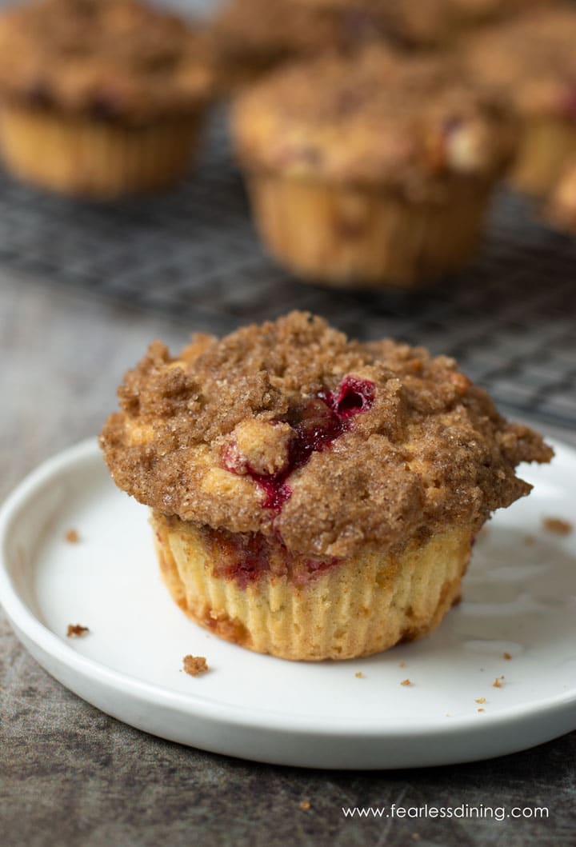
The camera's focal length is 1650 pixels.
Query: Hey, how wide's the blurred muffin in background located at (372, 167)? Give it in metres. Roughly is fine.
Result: 0.08 m
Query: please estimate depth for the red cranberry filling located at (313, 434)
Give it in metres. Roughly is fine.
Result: 0.30 m
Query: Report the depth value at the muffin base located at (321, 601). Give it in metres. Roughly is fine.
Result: 0.30 m
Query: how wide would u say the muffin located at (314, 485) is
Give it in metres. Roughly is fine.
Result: 0.08 m
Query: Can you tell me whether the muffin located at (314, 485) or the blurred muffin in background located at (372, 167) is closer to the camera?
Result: the muffin
